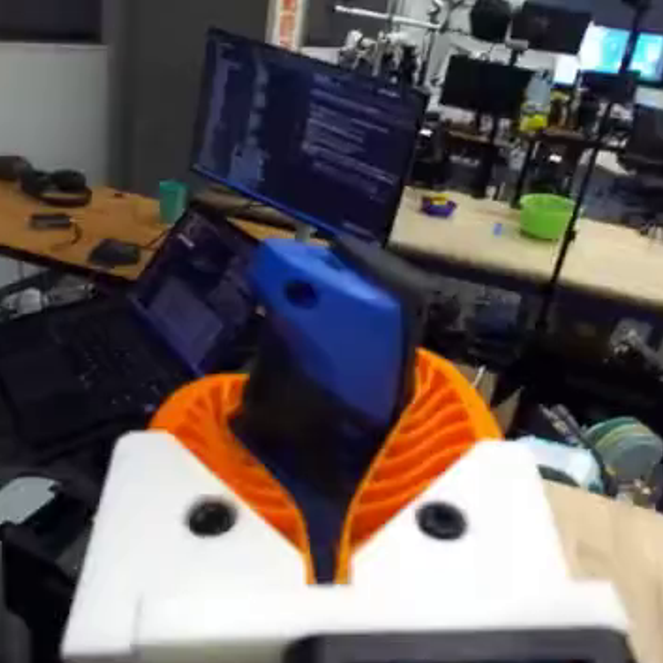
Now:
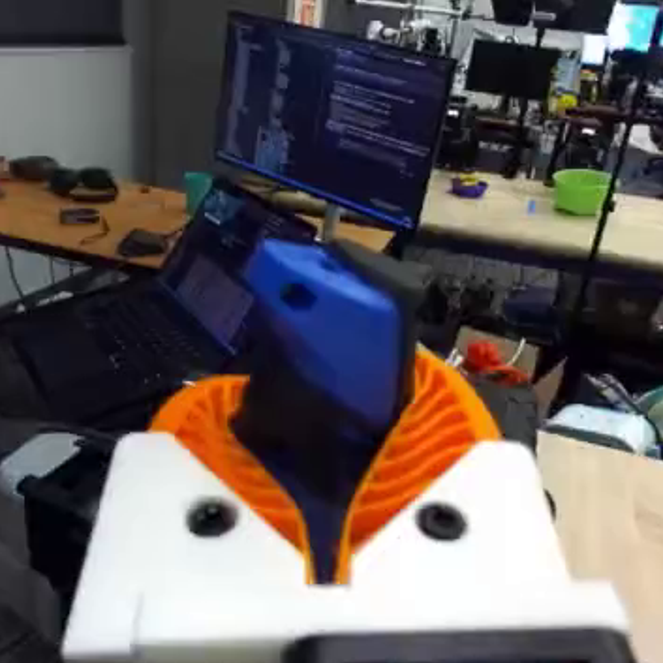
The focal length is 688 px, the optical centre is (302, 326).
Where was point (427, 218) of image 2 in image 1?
[396, 237]
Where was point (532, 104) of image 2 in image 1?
[504, 121]
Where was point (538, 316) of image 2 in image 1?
[500, 332]
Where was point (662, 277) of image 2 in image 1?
[617, 303]
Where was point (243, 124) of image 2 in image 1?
[219, 140]
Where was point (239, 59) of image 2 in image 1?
[218, 75]
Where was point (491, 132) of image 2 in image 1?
[462, 146]
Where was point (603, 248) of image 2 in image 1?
[564, 274]
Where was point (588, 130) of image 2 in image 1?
[555, 157]
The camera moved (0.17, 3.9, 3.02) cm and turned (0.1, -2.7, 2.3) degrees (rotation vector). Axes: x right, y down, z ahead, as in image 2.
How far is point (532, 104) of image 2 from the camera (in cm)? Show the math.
Match in image 1: (504, 121)
Lens distortion: small
Corrected for the turn = (504, 121) rotated by (-0.1, 2.7, -2.3) degrees = (531, 111)
Disparity in y = 111 - 104 = 7 px, too small to triangulate
Depth by eye ~ 455.7 cm
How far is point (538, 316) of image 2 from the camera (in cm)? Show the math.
Match in image 1: (500, 332)
Lens distortion: small
Corrected for the turn = (500, 332) rotated by (-0.1, 2.7, -2.3) degrees = (536, 325)
Disparity in y = 325 - 316 = 9 px, too small to triangulate
Depth by eye ~ 247.7 cm
